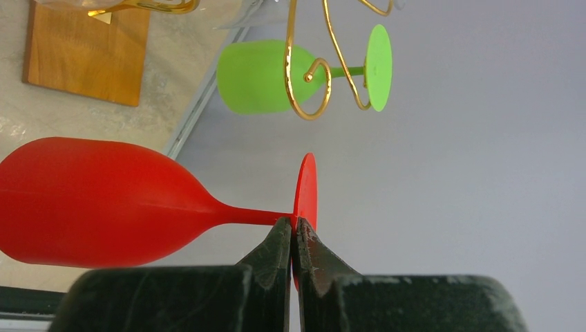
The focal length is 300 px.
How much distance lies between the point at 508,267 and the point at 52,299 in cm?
53.5

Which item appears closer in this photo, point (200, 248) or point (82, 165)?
point (82, 165)

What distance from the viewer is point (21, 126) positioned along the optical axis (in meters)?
0.328

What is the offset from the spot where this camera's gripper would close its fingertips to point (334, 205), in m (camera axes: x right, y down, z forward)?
(0.048, 0.020, 0.242)

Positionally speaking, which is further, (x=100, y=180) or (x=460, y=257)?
(x=460, y=257)

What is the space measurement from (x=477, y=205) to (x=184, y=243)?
0.301 m

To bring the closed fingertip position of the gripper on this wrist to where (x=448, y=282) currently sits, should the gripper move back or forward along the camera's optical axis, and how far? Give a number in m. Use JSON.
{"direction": "back", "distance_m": 0.116}

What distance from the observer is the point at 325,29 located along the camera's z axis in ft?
1.848

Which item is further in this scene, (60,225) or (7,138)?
(7,138)

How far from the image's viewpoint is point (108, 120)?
40.4 centimetres

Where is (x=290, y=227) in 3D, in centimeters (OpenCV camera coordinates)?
(-0.3, 2.3, 12.3)

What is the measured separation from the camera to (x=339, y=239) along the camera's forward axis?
1.201 ft

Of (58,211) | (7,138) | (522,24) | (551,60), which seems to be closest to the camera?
(58,211)

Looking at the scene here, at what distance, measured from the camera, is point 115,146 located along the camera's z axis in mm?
171

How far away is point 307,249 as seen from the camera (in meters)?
0.096

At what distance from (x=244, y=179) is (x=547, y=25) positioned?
1.518 feet

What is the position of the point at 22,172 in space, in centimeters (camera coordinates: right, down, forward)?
(-14.1, 0.1, 15.1)

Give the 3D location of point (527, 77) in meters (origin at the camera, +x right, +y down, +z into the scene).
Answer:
(0.279, -0.112, 0.361)

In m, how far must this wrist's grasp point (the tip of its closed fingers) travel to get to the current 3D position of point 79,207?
0.108

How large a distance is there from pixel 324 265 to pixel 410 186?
0.998 ft

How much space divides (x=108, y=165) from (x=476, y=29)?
484mm

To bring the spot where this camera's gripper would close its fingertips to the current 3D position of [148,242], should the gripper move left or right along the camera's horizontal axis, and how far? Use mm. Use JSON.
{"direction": "left", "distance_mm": 75}

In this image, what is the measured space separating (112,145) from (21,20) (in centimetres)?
27.8

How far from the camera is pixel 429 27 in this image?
1.505 ft

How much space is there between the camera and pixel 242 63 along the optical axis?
0.300m

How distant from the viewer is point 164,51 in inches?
17.92

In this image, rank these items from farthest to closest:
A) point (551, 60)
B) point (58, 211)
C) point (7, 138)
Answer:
1. point (551, 60)
2. point (7, 138)
3. point (58, 211)
